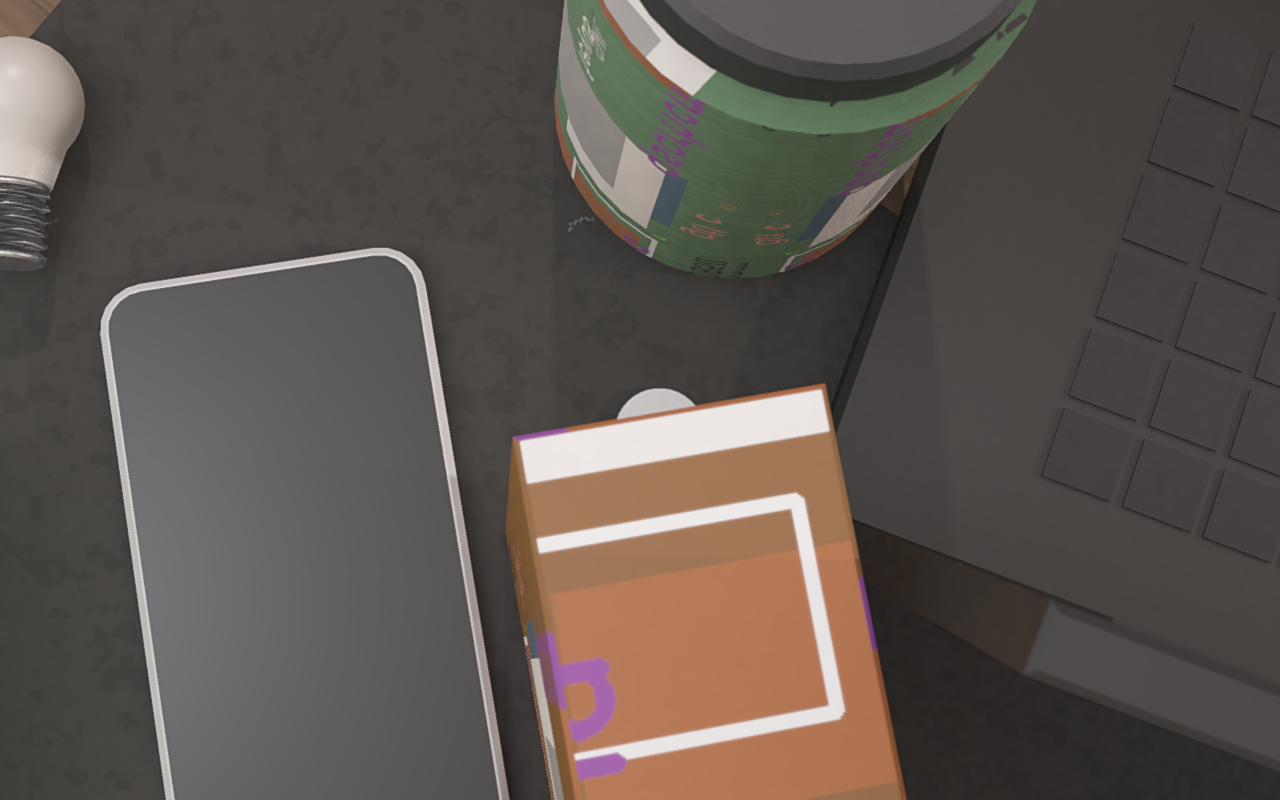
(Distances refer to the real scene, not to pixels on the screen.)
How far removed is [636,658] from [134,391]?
0.669ft

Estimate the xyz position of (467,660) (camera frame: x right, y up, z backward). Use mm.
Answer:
(-37, -55, -398)

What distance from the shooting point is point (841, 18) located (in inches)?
11.16

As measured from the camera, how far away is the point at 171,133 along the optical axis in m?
0.42

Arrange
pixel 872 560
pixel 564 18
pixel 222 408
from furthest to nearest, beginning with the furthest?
pixel 222 408 > pixel 564 18 > pixel 872 560

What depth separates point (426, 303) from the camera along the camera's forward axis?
409 millimetres

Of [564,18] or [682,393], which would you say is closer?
[564,18]

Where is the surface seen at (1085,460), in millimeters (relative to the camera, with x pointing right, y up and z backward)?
(98, -13, -409)

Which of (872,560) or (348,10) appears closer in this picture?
(872,560)

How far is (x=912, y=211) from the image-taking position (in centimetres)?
41.6

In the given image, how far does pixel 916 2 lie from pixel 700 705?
4.63 inches

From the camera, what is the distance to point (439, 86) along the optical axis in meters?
0.42

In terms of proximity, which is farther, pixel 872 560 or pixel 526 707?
pixel 526 707

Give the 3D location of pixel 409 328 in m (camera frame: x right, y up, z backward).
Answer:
(-0.050, 0.016, -0.407)

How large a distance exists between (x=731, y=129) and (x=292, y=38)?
152 mm

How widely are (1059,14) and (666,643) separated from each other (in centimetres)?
24.4

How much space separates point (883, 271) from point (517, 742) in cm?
13.1

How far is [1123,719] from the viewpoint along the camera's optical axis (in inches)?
16.35

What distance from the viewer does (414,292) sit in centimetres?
40.8

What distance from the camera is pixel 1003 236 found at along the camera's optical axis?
0.42 metres

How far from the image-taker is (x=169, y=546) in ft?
1.30

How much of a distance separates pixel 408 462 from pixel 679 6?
0.495ft

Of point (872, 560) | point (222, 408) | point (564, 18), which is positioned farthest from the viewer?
point (222, 408)
